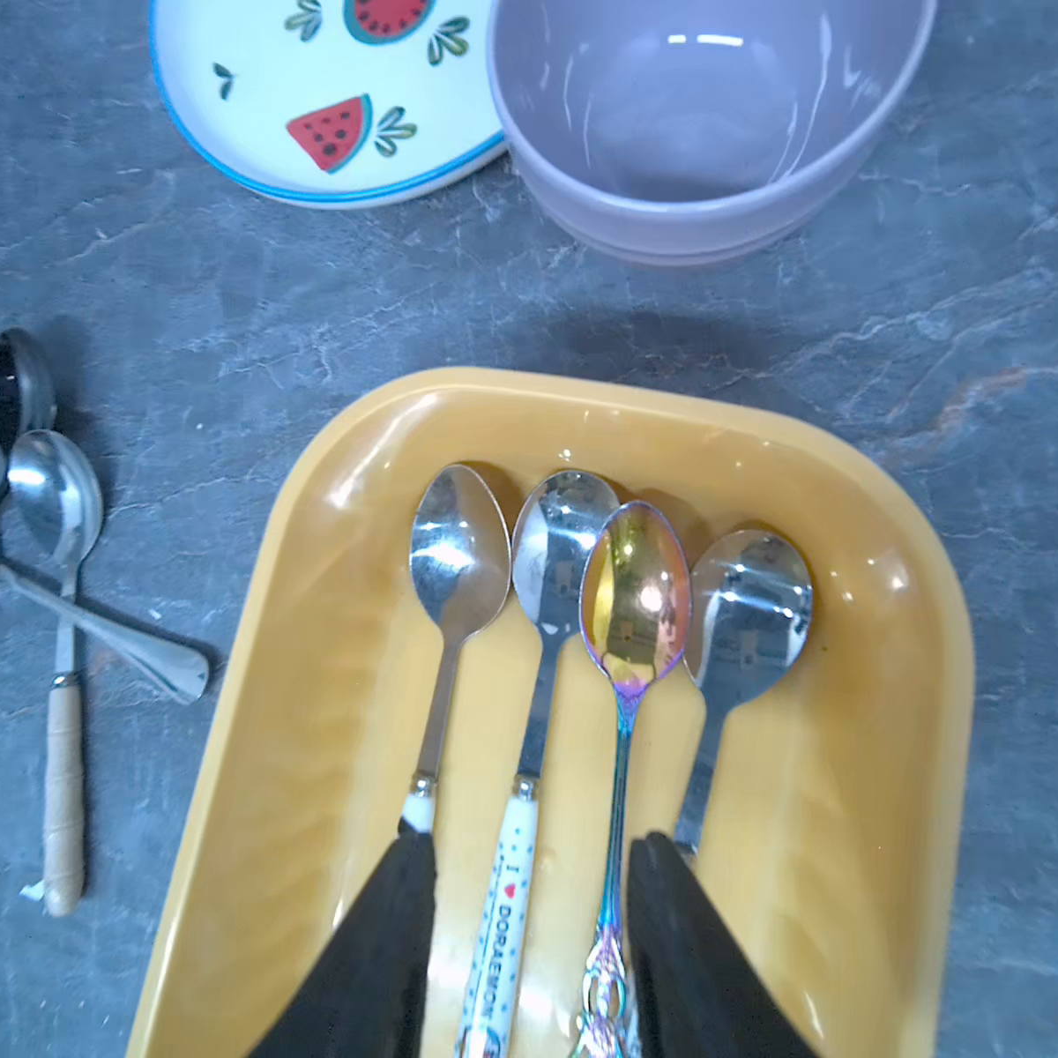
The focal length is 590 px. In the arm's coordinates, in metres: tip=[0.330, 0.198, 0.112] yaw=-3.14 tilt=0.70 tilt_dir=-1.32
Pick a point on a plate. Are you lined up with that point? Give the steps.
Plate: pixel (825, 868)
Where the gripper would land, going straight down: (595, 766)
Error right in the picture ~ 0.062 m
Error up in the picture ~ -0.019 m
Picture right, in the arm's axes = (cos(yaw), sin(yaw)) = (cos(-3.14), sin(-3.14)) = (-1.000, -0.002)
Picture up, in the arm's axes = (-sin(yaw), cos(yaw)) = (0.002, -1.000)
Move = error right * picture right + error up * picture up = 0.062 * (-1.000, -0.002) + (-0.019) * (0.002, -1.000) = (-0.062, 0.019) m
Goal = tip + move = (0.330, 0.198) + (-0.062, 0.019) = (0.268, 0.217) m
Distance to move = sqrt((-0.062)**2 + 0.019**2) = 0.065 m
Lined up (within 0.02 m)? 0.065 >= 0.02, so no
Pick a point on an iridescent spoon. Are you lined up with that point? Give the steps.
Iridescent spoon: pixel (637, 600)
Where the gripper would land, going straight down: (595, 766)
Error right in the picture ~ 0.015 m
Error up in the picture ~ 0.047 m
Picture right, in the arm's axes = (cos(yaw), sin(yaw)) = (cos(-3.14), sin(-3.14)) = (-1.000, -0.002)
Picture up, in the arm's axes = (-sin(yaw), cos(yaw)) = (0.002, -1.000)
Move = error right * picture right + error up * picture up = 0.015 * (-1.000, -0.002) + 0.047 * (0.002, -1.000) = (-0.015, -0.047) m
Goal = tip + move = (0.330, 0.198) + (-0.015, -0.047) = (0.315, 0.151) m
Distance to move = sqrt((-0.015)**2 + (-0.047)**2) = 0.049 m
Lined up (within 0.02 m)? 0.049 >= 0.02, so no
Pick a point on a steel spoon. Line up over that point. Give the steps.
Steel spoon: pixel (461, 548)
Where the gripper would land, going straight down: (595, 766)
Error right in the picture ~ -0.040 m
Error up in the picture ~ 0.063 m
Picture right, in the arm's axes = (cos(yaw), sin(yaw)) = (cos(-3.14), sin(-3.14)) = (-1.000, -0.002)
Picture up, in the arm's axes = (-sin(yaw), cos(yaw)) = (0.002, -1.000)
Move = error right * picture right + error up * picture up = -0.040 * (-1.000, -0.002) + 0.063 * (0.002, -1.000) = (0.040, -0.063) m
Goal = tip + move = (0.330, 0.198) + (0.040, -0.063) = (0.370, 0.135) m
Distance to move = sqrt(0.040**2 + (-0.063)**2) = 0.075 m
Lined up before moving (within 0.02 m)? 0.075 >= 0.02, so no
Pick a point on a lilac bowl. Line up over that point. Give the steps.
Lilac bowl: pixel (690, 119)
Where the gripper would land, going straight down: (595, 766)
Error right in the picture ~ 0.038 m
Error up in the picture ~ 0.199 m
Picture right, in the arm's axes = (cos(yaw), sin(yaw)) = (cos(-3.14), sin(-3.14)) = (-1.000, -0.002)
Picture up, in the arm's axes = (-sin(yaw), cos(yaw)) = (0.002, -1.000)
Move = error right * picture right + error up * picture up = 0.038 * (-1.000, -0.002) + 0.199 * (0.002, -1.000) = (-0.038, -0.199) m
Goal = tip + move = (0.330, 0.198) + (-0.038, -0.199) = (0.292, -0.001) m
Distance to move = sqrt((-0.038)**2 + (-0.199)**2) = 0.203 m
Lined up before moving (within 0.02 m)? 0.203 >= 0.02, so no
